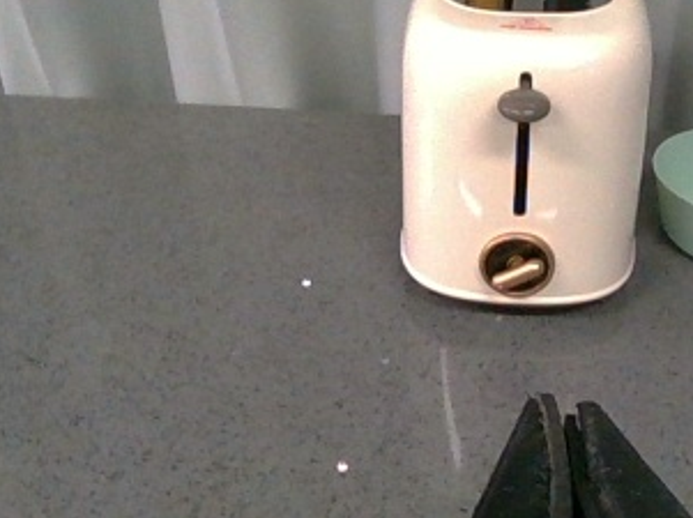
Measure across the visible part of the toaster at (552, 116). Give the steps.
Real span ≈ 12.1 cm
Opposite edges: (404, 112), (645, 120)
Span in the image = √((645 − 404)² + (120 − 112)²) = 241 px
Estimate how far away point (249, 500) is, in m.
0.404
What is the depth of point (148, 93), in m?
0.782
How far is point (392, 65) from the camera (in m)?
0.721
